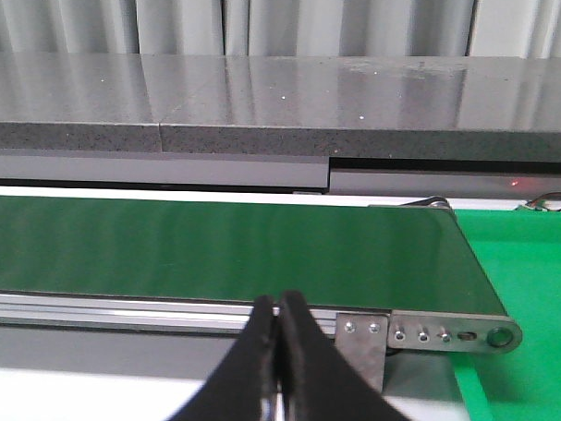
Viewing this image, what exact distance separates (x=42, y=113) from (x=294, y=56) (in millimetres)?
695

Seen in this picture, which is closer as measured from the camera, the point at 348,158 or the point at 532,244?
the point at 532,244

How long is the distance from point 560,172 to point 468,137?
14.5 centimetres

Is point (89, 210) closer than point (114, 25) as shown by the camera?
Yes

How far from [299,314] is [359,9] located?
4.006ft

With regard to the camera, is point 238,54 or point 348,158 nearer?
point 348,158

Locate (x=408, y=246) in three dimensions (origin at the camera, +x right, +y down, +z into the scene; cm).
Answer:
(10.1, 2.8, 36.3)

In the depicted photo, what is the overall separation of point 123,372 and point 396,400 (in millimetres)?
198

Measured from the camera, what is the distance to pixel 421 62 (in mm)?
1041

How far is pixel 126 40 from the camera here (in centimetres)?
121.6

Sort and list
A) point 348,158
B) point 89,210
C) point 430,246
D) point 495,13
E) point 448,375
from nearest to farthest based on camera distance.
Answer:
point 448,375 → point 430,246 → point 89,210 → point 348,158 → point 495,13

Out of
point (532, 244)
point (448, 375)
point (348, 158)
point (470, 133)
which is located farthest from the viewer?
point (348, 158)

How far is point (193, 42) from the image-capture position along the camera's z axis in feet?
3.947

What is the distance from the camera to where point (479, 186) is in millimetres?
603

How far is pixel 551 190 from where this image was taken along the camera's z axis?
1.969 feet

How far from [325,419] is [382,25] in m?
1.265

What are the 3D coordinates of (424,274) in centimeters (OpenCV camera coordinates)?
(10.3, 4.6, 32.8)

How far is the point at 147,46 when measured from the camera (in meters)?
1.225

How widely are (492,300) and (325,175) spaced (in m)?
0.337

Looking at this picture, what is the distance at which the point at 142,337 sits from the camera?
0.373 metres

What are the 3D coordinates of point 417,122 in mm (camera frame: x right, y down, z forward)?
(176, -114, 589)

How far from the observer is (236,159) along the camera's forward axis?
1.997ft

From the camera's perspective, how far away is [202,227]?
1.281 feet
